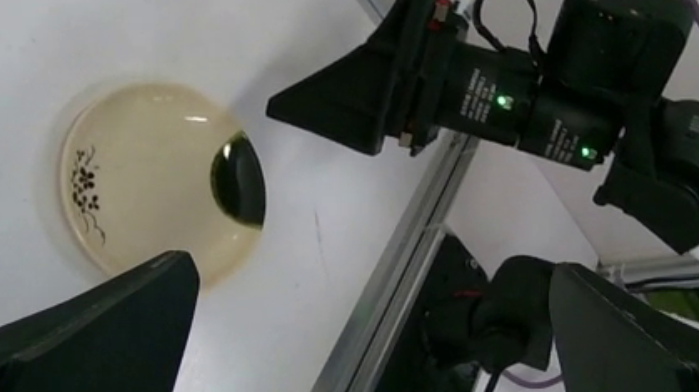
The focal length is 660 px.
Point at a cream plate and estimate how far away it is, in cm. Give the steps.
Position in the image: (159, 174)
Edges: (61, 170), (263, 192)
Size in the image = sqrt((263 - 61)^2 + (192 - 170)^2) = 203 px
Actual size: about 14.3 cm
Distance from the camera = focal length * actual size / size in the image = 660 * 14.3 / 203 = 46.5 cm
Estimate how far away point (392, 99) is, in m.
0.385
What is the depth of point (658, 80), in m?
0.362
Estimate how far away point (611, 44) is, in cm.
34.9
